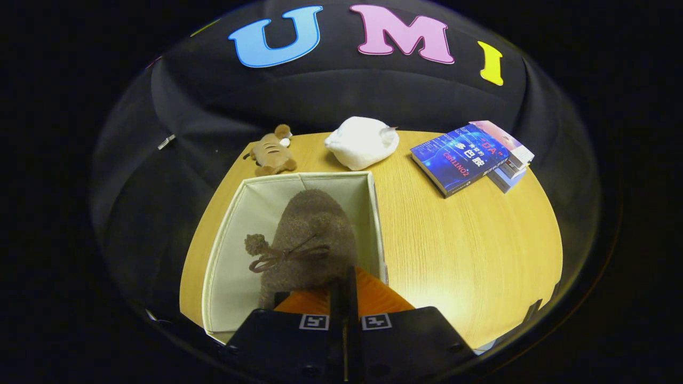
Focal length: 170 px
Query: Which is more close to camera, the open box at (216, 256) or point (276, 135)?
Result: The open box at (216, 256).
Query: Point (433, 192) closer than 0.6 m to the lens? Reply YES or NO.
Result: YES.
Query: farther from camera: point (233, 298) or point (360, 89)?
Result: Point (360, 89).
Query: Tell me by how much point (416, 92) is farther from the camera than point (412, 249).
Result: 0.155 m.
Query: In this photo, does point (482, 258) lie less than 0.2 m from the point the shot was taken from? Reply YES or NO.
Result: NO.
